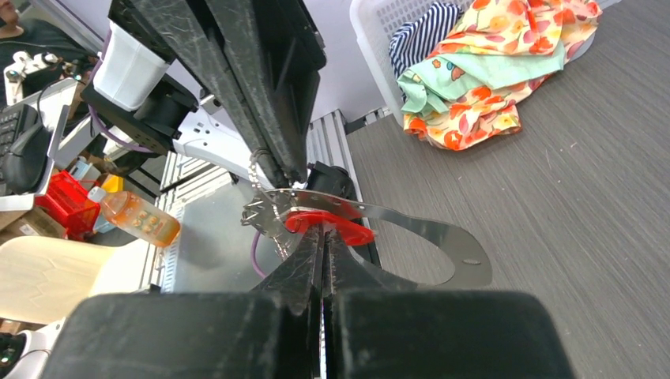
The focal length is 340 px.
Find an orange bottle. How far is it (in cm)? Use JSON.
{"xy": [126, 209], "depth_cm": 72.6}
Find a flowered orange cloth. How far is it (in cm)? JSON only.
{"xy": [513, 28], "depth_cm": 53.9}
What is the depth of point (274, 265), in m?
0.648
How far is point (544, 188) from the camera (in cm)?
49.0
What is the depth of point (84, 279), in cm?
155.5
